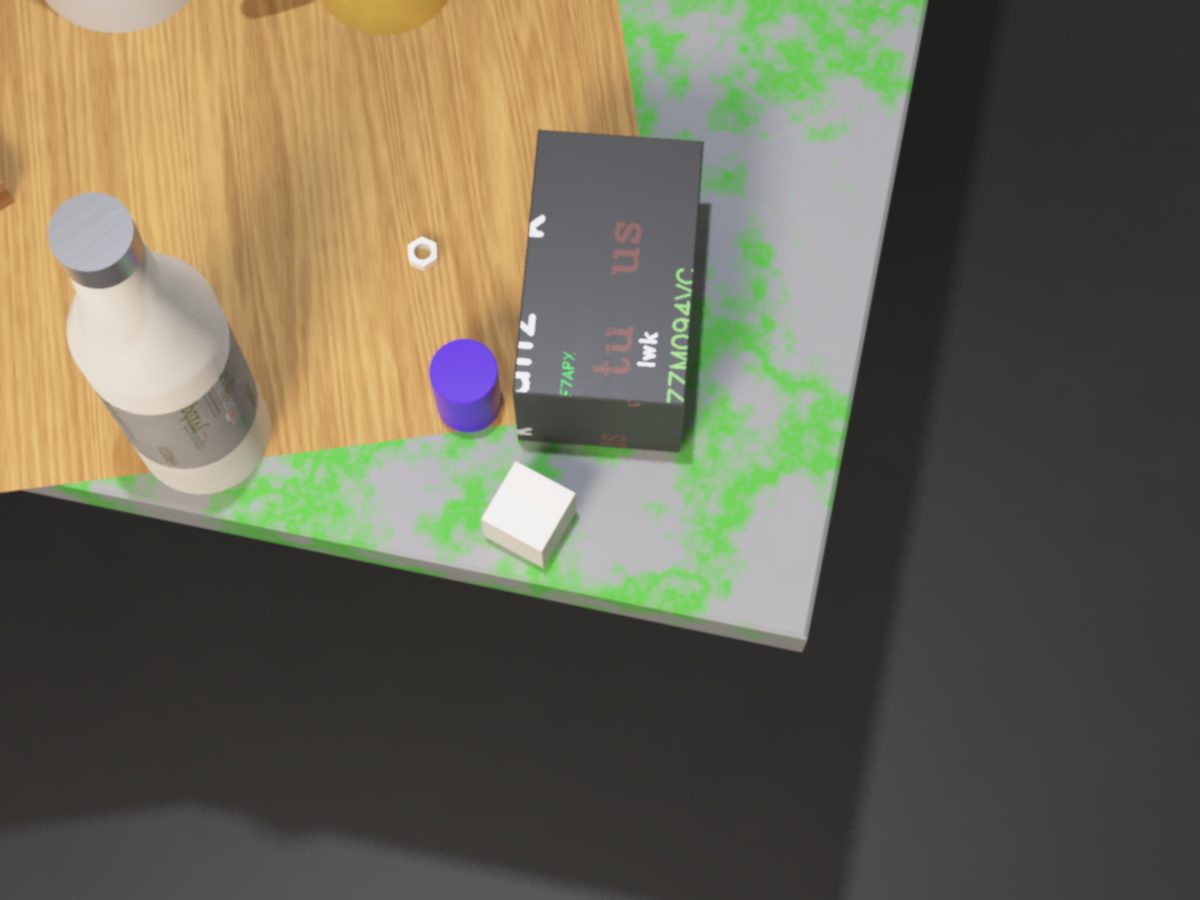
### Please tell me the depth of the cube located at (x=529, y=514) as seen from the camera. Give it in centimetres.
roughly 95.4cm

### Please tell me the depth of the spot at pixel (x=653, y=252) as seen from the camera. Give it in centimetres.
roughly 94.8cm

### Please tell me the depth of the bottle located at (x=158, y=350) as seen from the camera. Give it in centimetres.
roughly 83.8cm

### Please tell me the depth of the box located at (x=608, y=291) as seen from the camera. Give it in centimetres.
roughly 94.3cm

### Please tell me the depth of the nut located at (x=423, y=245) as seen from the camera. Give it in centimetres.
roughly 101.8cm

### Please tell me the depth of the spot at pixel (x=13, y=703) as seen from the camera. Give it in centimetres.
roughly 160.9cm

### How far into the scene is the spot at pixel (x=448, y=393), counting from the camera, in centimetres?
roughly 95.6cm

